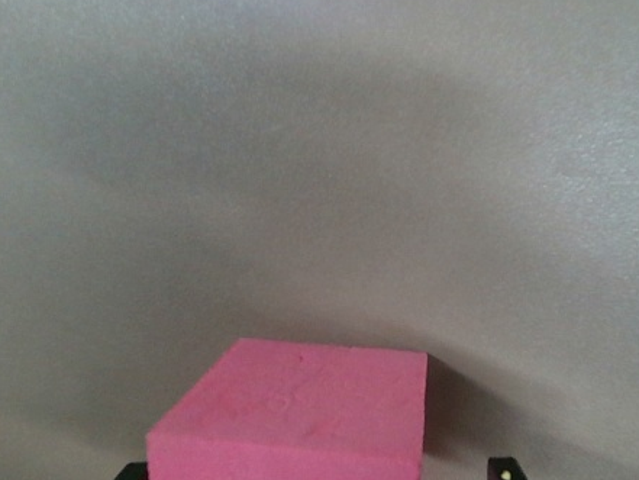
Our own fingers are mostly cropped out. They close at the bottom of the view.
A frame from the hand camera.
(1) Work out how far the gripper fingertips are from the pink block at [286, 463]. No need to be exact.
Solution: 6 cm
